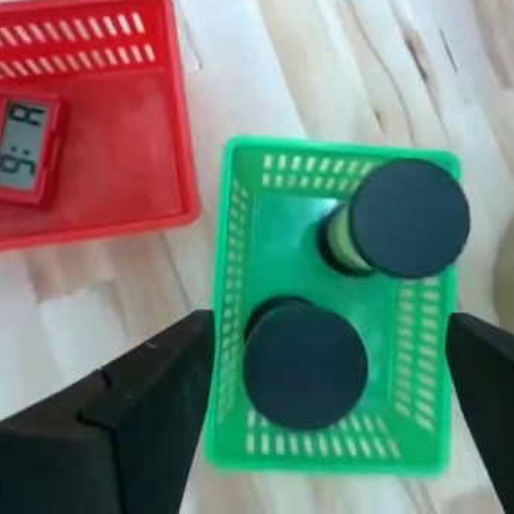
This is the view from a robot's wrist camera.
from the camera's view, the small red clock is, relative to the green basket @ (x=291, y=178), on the left.
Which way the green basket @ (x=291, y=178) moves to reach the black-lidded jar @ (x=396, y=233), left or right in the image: right.
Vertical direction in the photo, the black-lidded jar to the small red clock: up.
